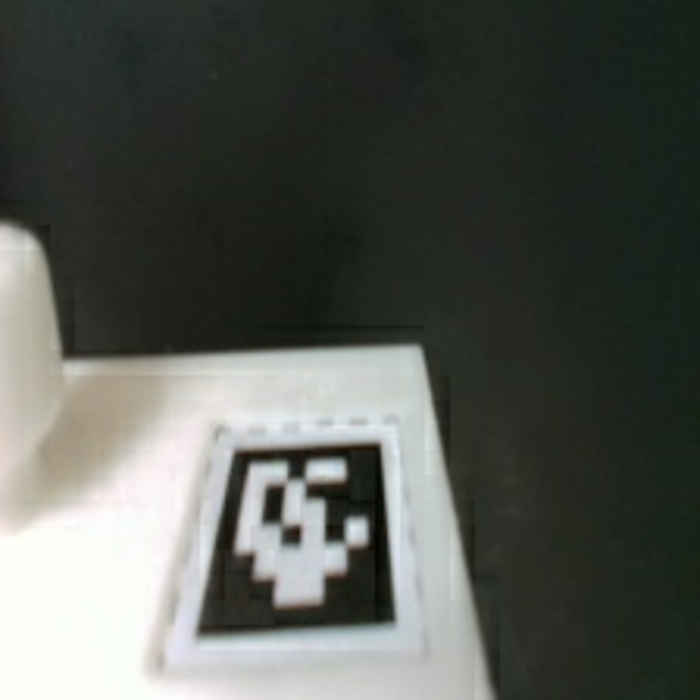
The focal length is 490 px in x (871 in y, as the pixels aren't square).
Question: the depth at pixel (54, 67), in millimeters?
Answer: Roughly 118 millimeters

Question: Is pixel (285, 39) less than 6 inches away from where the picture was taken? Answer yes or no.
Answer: Yes

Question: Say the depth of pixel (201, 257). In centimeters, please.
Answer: Roughly 13.0 centimeters

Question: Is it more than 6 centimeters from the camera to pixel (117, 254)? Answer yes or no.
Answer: Yes

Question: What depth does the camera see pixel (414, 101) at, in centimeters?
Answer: Roughly 12.3 centimeters

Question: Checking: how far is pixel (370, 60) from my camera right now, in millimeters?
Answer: Roughly 121 millimeters

